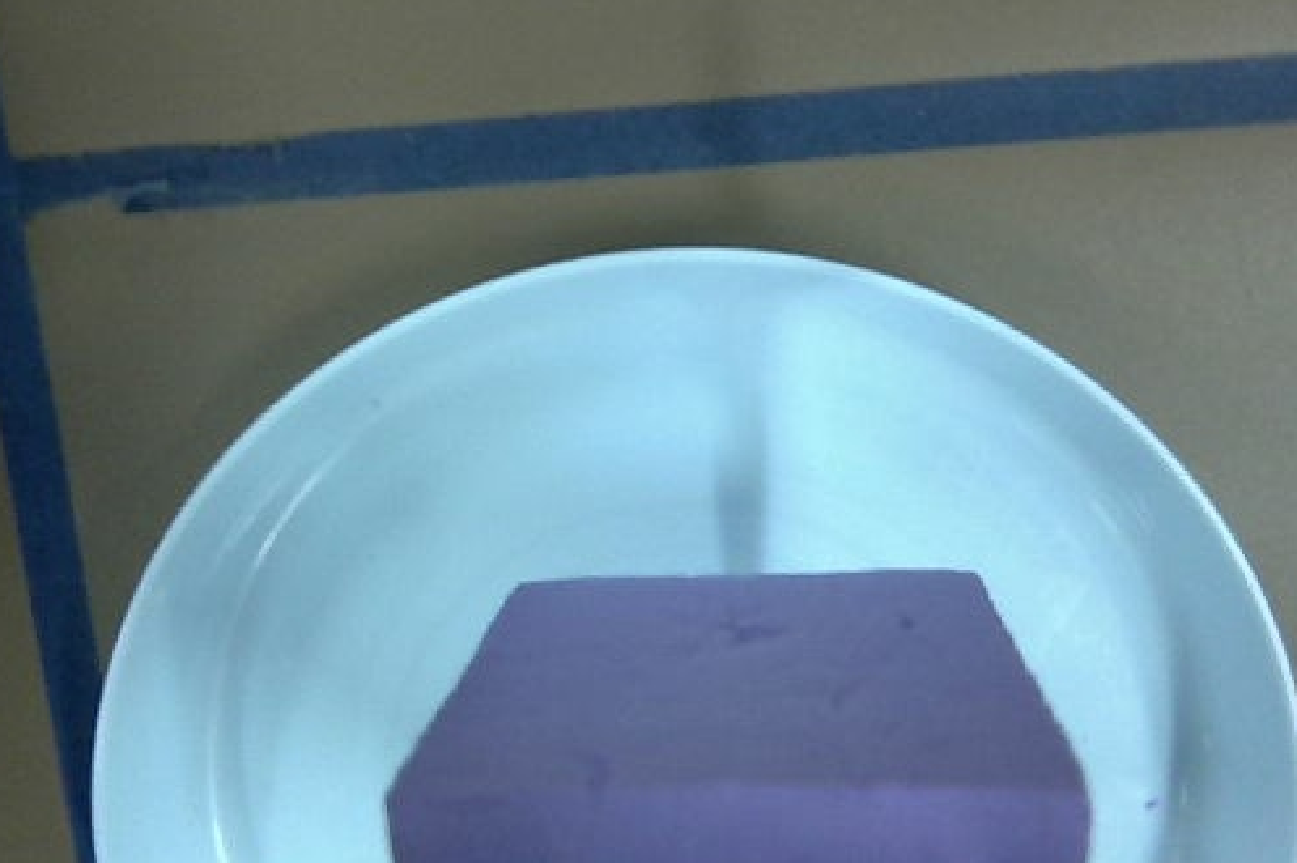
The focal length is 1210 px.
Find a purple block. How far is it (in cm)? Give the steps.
Position in the image: (715, 814)
Edges: (388, 813), (1089, 813)
Apparent size = 1089 - 388 = 701 px
Physical size ≈ 6.0 cm
Distance = focal length * physical size / apparent size = 1210 * 6.0 / 701 = 10.4 cm
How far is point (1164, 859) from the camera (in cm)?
20.5
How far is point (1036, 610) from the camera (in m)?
0.197
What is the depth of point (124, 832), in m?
0.194
